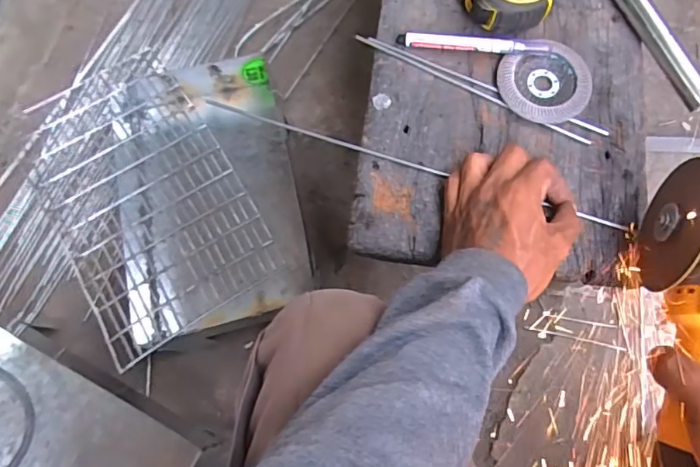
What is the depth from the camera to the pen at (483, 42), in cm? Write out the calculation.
Edge pixels: (397, 39), (552, 49)
Physical size across the view ≈ 13.8 cm
Apparent size = sqrt((552 - 397)^2 + (49 - 39)^2) = 155 px
Focal length ≈ 500 px
Distance from the camera = focal length * physical size / apparent size = 500 * 13.8 / 155 = 44.5 cm
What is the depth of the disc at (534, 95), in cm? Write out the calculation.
Edge pixels: (496, 81), (592, 81)
Physical size across the view ≈ 8.5 cm
Apparent size = 592 - 496 = 96 px
Distance from the camera = focal length * physical size / apparent size = 500 * 8.5 / 96 = 44.3 cm
